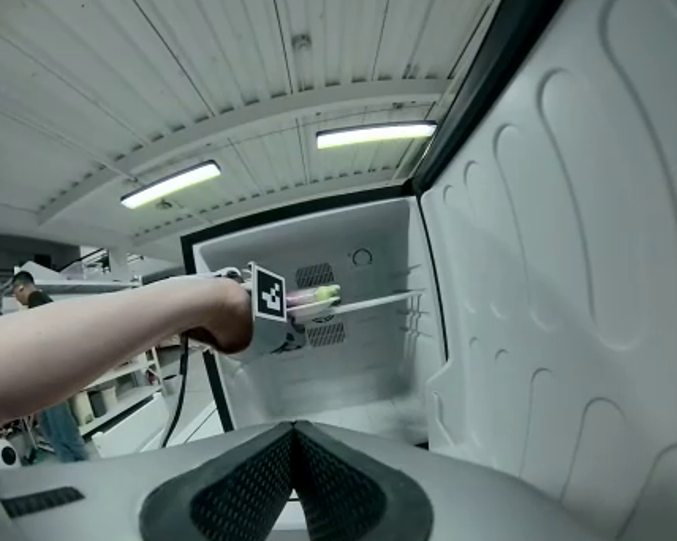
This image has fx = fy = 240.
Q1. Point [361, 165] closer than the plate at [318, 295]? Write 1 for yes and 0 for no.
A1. 0

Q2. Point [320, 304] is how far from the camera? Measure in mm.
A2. Point [320, 304] sits about 379 millimeters away.

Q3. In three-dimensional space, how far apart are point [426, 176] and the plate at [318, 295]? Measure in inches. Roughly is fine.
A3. Around 9 inches.

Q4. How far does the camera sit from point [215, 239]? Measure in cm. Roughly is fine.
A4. It's about 36 centimeters away.

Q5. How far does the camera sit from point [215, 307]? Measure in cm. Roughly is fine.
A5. 20 centimeters.

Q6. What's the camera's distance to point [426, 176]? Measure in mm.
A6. 309 millimeters, roughly.

